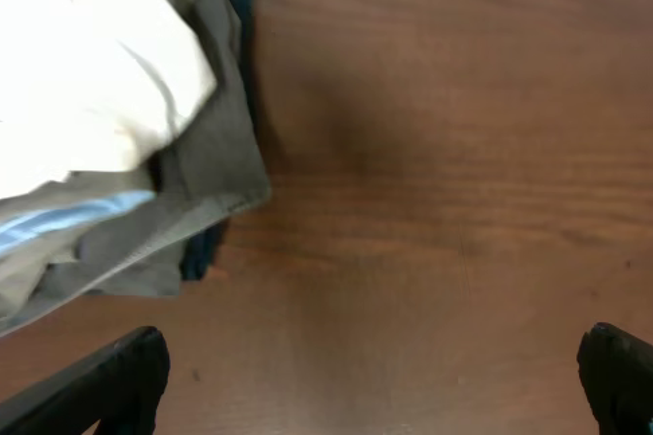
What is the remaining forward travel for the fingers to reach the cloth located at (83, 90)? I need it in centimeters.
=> 14.0 cm
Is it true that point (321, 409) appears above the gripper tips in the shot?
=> no
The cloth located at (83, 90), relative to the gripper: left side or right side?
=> left
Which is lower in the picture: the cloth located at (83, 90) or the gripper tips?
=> the gripper tips
